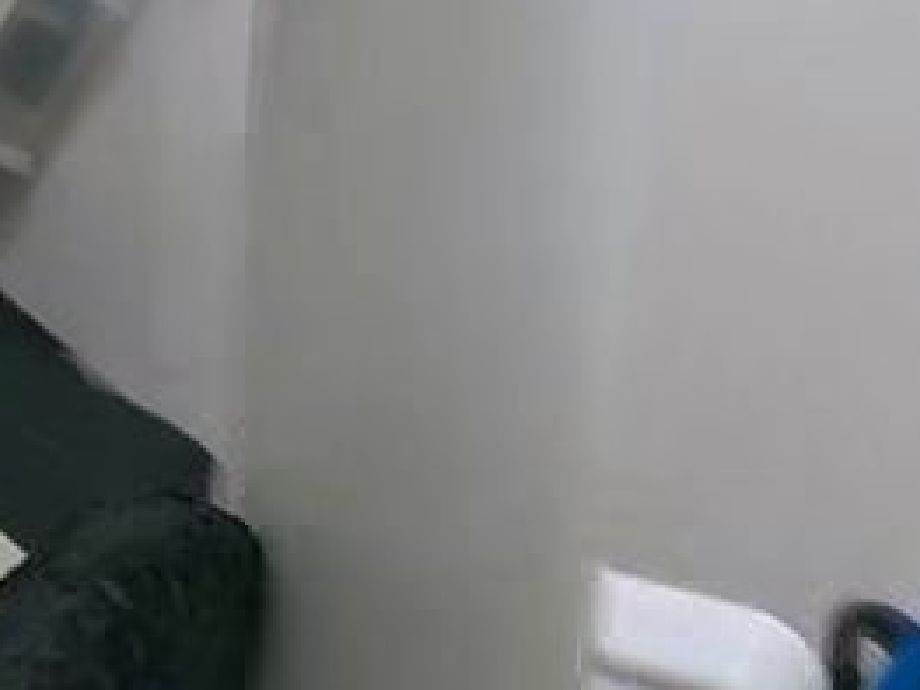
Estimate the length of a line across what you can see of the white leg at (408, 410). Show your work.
Real span: about 2.5 cm
Edge pixels: (247, 396), (584, 427)
Span in the image = sqrt((584 - 247)^2 + (427 - 396)^2) = 338 px
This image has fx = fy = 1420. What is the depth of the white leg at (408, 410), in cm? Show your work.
Depth = focal length * real span / span in the image = 1420 * 2.5 / 338 = 10.5 cm
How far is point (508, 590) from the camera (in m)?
0.101
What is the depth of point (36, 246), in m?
0.974
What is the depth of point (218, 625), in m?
0.088
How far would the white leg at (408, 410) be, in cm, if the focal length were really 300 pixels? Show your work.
Depth = focal length * real span / span in the image = 300 * 2.5 / 338 = 2.2 cm
